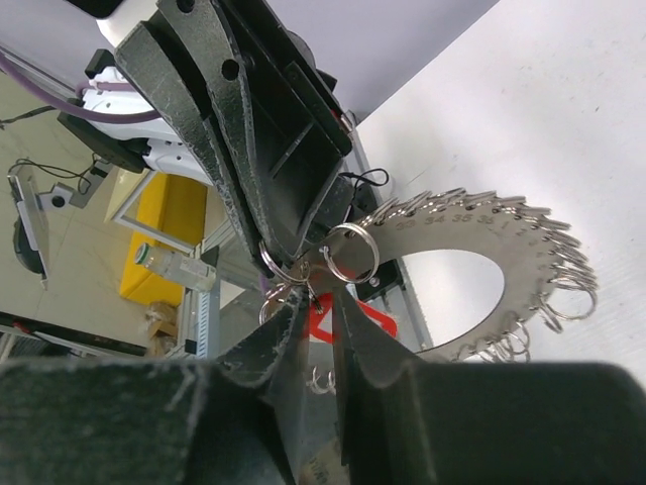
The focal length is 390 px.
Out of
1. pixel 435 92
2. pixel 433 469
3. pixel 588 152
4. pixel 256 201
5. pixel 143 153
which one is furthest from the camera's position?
pixel 435 92

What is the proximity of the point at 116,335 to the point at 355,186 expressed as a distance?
8.240 feet

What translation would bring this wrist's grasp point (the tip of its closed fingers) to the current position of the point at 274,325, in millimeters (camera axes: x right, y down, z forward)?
(-12, 3, -49)

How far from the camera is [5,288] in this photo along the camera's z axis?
225.5cm

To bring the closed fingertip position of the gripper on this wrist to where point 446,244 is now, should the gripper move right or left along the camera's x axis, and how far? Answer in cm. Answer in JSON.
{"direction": "right", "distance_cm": 5.1}

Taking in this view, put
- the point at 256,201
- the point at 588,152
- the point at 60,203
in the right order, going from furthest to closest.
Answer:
the point at 60,203
the point at 588,152
the point at 256,201

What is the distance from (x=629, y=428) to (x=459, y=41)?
71.3 cm

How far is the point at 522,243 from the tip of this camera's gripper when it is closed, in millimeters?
81

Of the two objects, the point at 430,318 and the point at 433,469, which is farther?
the point at 430,318

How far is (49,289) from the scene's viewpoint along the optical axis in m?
2.423

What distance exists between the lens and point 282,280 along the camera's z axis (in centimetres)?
13.9

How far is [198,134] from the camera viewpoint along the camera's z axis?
0.160m

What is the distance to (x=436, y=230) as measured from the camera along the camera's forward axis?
6.12 inches

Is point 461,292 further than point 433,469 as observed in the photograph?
Yes

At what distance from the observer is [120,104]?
0.387m

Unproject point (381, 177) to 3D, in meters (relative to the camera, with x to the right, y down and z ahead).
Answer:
(0.089, -0.108, 0.623)

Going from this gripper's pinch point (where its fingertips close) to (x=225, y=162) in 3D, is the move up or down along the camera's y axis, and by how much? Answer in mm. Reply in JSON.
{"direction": "up", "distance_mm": 49}

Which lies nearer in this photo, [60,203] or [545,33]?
[545,33]

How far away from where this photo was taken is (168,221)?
2.756 metres

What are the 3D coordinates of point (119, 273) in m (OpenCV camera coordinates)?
(-1.465, 0.200, 2.790)

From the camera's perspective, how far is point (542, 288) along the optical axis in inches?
6.27

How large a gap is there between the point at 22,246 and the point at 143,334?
7.610 ft

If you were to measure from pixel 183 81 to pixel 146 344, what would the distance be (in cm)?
289.2

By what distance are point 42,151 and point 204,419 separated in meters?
3.340

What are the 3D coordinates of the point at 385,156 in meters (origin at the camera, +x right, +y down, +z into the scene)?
(0.099, -0.146, 0.642)

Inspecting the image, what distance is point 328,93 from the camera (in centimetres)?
19.4
